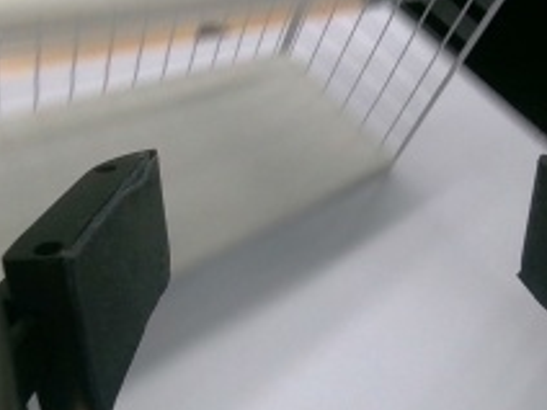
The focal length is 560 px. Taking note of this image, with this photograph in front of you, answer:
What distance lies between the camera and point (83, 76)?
410 mm

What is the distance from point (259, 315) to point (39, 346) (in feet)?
0.889

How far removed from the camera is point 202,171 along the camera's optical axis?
1.261 ft

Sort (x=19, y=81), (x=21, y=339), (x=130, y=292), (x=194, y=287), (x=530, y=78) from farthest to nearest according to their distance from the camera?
1. (x=530, y=78)
2. (x=19, y=81)
3. (x=194, y=287)
4. (x=130, y=292)
5. (x=21, y=339)

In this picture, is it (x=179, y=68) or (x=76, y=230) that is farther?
(x=179, y=68)

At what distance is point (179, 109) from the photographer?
1.369 ft

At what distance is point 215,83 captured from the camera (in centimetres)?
45.0

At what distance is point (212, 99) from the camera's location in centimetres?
43.6

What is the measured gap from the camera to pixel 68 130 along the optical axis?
0.370 metres

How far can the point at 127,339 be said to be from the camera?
0.301ft

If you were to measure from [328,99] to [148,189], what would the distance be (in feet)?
1.313

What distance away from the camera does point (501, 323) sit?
0.398 metres

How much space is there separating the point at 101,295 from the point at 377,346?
296 millimetres

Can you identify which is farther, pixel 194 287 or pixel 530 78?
pixel 530 78

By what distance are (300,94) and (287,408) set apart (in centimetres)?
26.7

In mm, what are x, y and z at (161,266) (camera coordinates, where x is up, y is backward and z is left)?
(-12, -108, 21)

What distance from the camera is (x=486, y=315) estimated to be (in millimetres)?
398

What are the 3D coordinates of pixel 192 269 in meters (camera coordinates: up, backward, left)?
(-0.040, -0.349, 0.049)

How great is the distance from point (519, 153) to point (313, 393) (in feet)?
1.202

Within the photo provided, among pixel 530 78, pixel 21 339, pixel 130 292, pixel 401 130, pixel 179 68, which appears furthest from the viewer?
pixel 530 78

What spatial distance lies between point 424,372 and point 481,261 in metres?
0.124

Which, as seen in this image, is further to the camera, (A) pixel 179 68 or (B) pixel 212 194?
(A) pixel 179 68

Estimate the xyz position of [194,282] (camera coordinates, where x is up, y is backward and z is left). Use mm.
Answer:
(-47, -344, 47)
